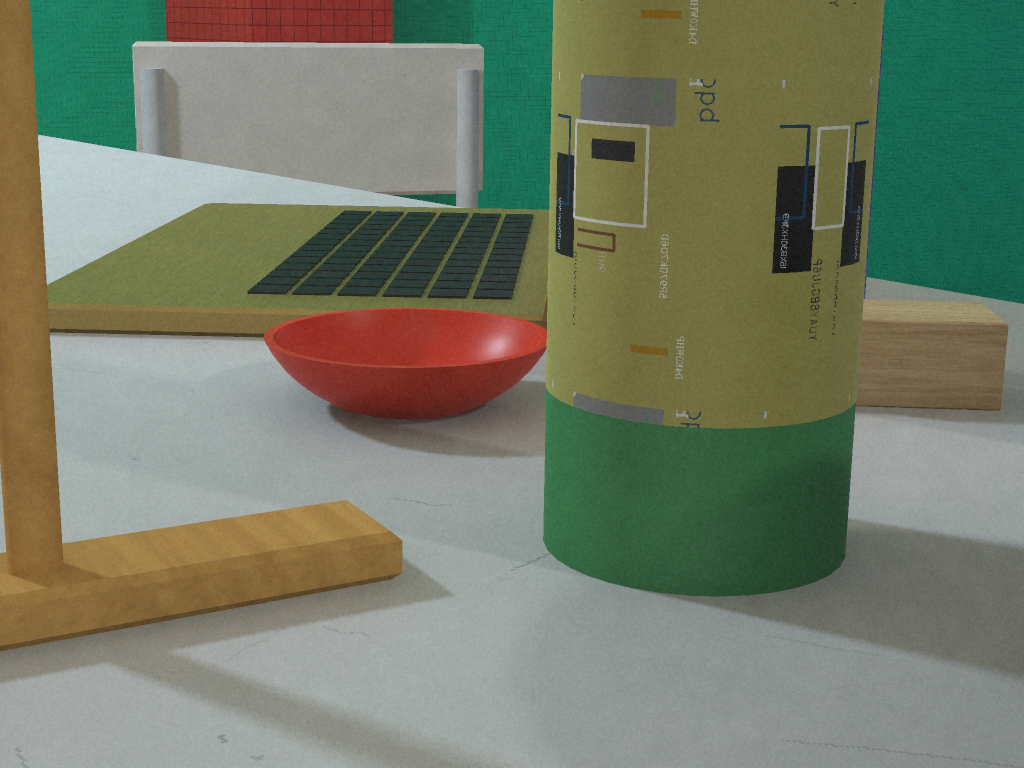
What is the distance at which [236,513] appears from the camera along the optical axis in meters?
0.404

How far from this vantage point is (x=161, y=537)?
0.350 metres

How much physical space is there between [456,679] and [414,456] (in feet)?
0.513

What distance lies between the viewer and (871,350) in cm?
51.7

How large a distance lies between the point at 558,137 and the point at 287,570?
0.382 feet

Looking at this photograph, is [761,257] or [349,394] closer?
[761,257]

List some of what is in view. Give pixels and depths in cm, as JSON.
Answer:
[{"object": "laptop", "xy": [307, 268], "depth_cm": 70.1}, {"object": "bowl", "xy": [407, 348], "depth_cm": 55.2}]

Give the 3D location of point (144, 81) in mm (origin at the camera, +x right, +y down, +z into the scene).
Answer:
(-425, -350, 1773)

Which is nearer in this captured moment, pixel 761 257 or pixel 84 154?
pixel 761 257

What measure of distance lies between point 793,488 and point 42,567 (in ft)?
0.546

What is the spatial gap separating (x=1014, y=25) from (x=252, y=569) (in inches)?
160.95

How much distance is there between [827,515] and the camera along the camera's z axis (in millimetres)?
360

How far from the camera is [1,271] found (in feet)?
1.013

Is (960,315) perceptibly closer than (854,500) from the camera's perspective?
No

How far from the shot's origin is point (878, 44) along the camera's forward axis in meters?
0.344

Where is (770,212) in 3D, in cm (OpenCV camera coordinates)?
(5.6, -3.7, 33.1)

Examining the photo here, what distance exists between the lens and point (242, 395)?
525 millimetres

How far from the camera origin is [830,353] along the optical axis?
1.142 feet
